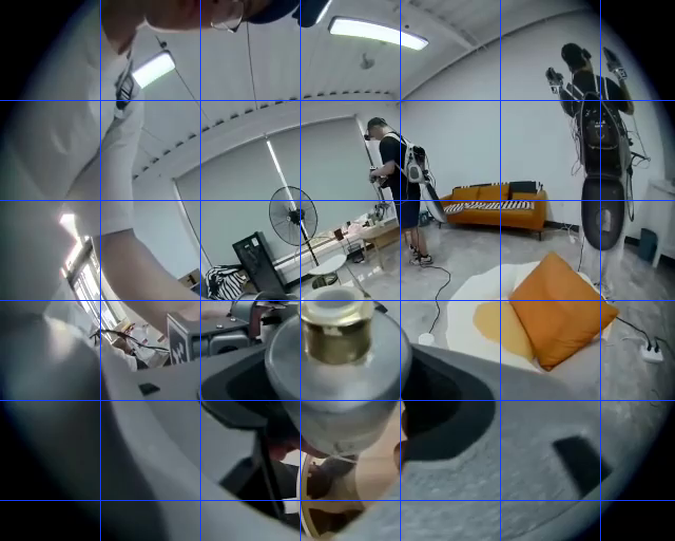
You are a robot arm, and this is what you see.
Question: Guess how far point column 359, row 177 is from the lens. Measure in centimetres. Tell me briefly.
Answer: Maybe 292 cm.

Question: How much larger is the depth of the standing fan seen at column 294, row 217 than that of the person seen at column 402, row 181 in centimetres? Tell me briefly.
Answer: The gap is 66 cm.

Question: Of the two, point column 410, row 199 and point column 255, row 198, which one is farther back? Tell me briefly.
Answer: Point column 255, row 198.

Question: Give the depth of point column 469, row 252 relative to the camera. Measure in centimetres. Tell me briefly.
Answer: That's 167 cm.

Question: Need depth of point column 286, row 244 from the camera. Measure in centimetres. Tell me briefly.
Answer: I'd estimate 279 cm.

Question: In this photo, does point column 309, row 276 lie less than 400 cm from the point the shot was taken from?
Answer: yes

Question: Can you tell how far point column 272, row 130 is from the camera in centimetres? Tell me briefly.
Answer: The camera is 214 cm from point column 272, row 130.

